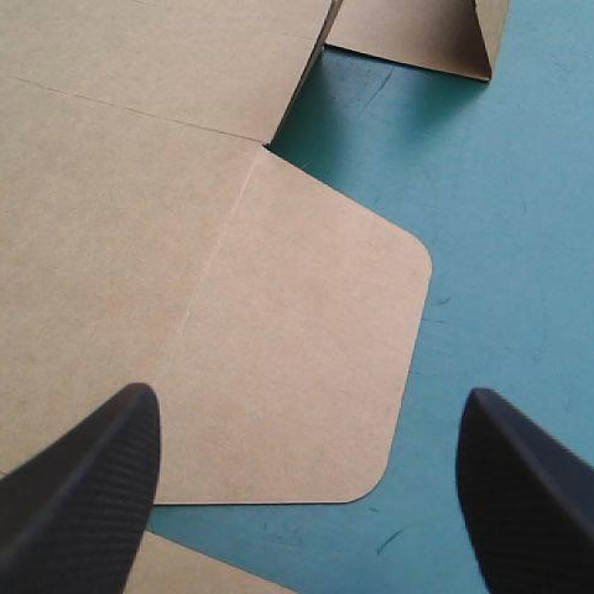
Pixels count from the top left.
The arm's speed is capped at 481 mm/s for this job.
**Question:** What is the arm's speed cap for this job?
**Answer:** 481 mm/s

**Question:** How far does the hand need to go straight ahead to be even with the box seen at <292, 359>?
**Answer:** Approx. 5.0 in.

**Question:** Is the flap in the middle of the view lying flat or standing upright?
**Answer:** Flat

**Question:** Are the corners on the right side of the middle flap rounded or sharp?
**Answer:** Rounded

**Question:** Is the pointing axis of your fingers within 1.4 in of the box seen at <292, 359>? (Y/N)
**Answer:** N

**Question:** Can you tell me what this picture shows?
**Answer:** A partly unfolded piece of brown cardboard with creases and flaps lies on a teal-green surface, with two dark gripper fingers at the bottom edges.

